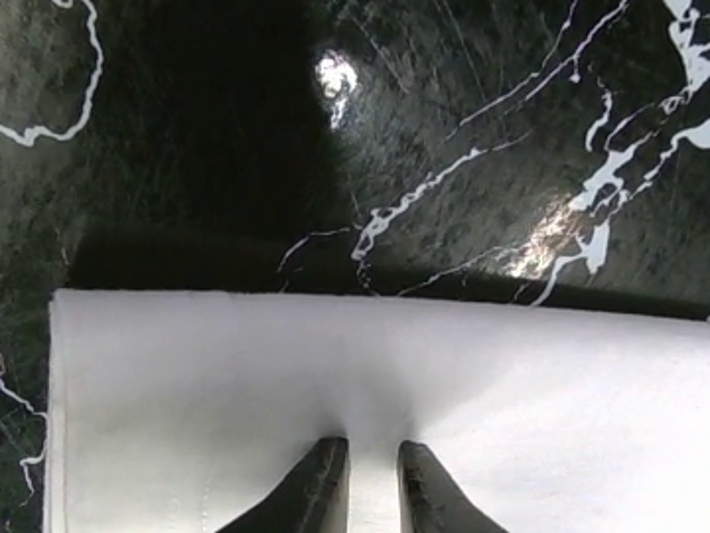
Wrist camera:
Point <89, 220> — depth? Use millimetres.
about 119 millimeters
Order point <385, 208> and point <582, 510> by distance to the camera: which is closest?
point <385, 208>
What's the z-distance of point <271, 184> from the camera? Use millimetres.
about 122 millimeters
